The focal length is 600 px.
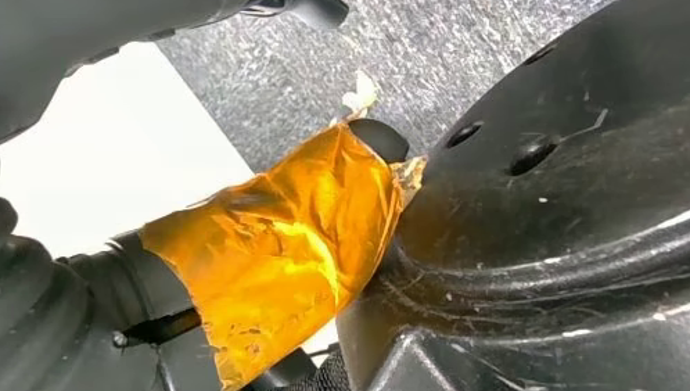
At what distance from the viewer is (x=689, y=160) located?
61 mm

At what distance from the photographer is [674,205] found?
0.059 metres

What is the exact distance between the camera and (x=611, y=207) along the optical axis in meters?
0.065

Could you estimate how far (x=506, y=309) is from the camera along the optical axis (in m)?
0.072

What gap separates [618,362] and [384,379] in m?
0.035

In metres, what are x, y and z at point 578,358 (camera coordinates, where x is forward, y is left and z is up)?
(0.064, -0.025, -0.018)

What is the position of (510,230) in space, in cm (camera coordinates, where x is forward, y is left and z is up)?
(7.6, -2.1, -0.5)

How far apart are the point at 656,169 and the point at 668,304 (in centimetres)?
1.6

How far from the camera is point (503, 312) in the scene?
0.072 metres

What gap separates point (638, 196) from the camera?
0.063 metres

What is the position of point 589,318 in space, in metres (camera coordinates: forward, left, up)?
(0.062, -0.026, -0.013)

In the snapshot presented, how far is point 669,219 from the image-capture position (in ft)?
0.193

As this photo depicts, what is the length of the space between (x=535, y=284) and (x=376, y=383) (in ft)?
0.097

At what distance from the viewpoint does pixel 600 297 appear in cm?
6.2

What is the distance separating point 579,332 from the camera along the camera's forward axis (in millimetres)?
62
